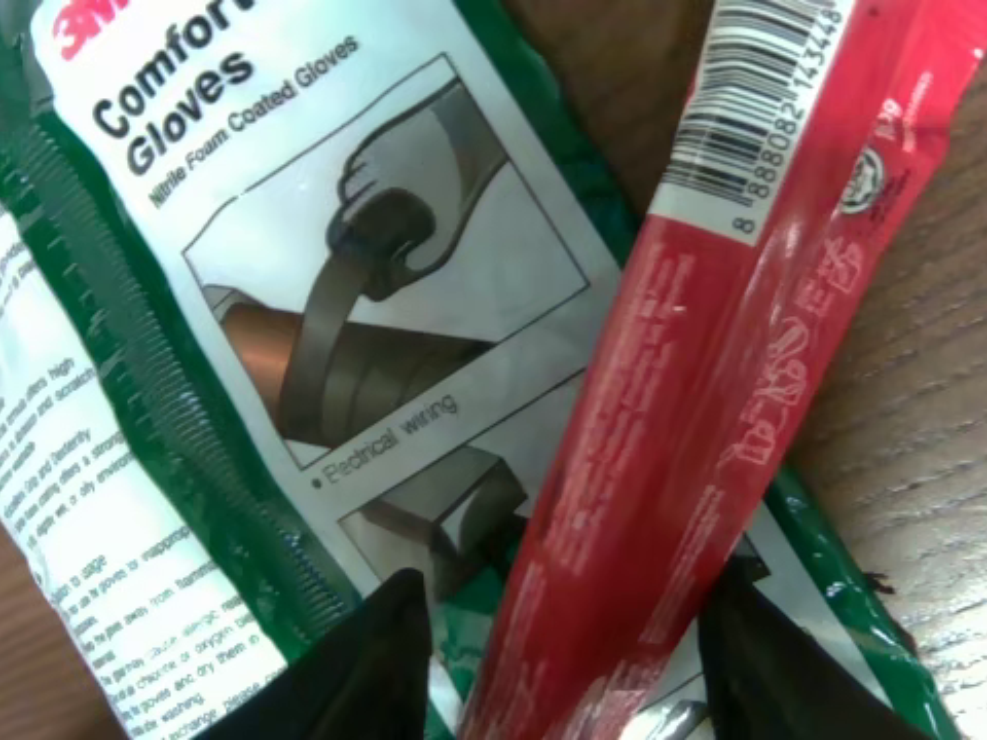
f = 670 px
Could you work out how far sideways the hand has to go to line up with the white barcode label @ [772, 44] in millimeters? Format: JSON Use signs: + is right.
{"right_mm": 24}
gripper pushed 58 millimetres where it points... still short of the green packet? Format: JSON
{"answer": false}
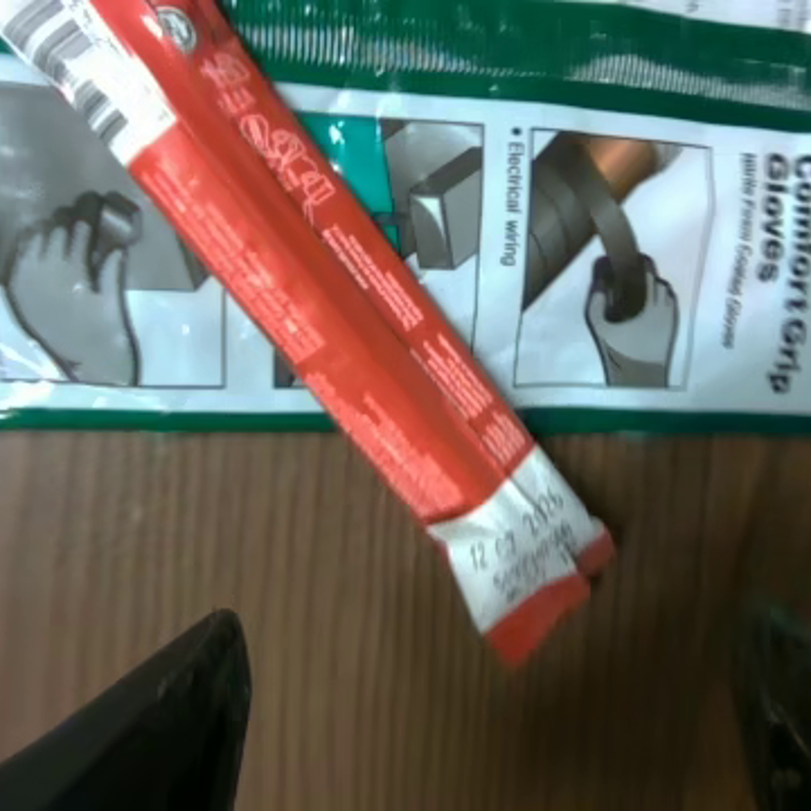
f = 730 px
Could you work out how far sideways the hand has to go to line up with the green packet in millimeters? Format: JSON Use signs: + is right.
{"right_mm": 65}
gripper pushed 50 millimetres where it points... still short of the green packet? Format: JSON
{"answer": true}
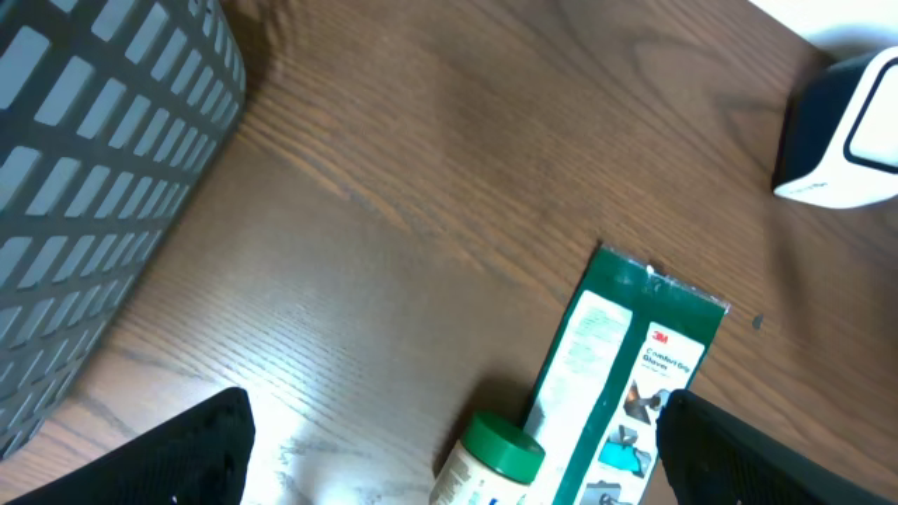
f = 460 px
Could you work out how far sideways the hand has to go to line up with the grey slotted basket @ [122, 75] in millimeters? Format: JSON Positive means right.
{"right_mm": -136}
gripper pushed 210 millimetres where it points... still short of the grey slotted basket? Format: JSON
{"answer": false}
